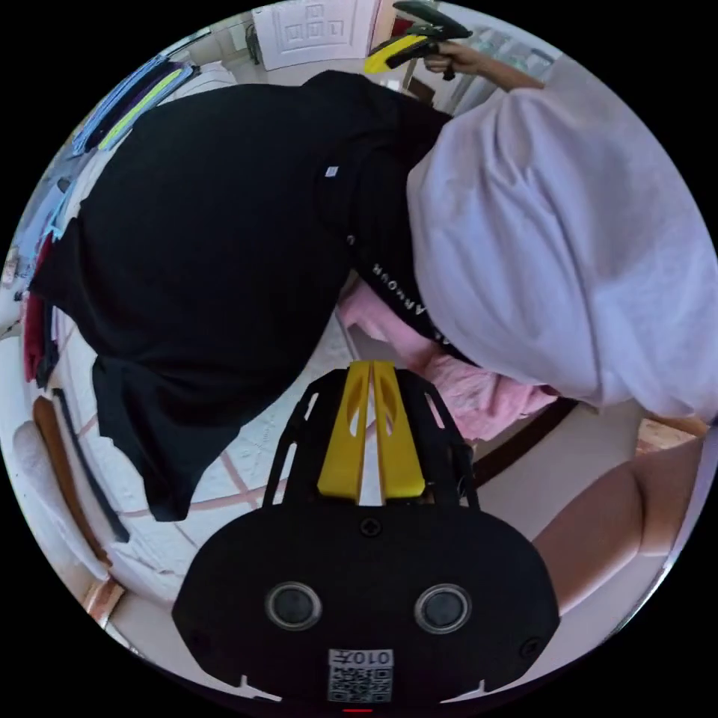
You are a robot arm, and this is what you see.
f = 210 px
The distance from the camera to pixel <479, 224> is 16.7 cm.
As far as I can tell, pixel <503, 362> is 25.8 cm from the camera.
Of pixel <315, 292> and pixel <513, 431>, the one nearer the lens is pixel <315, 292>.
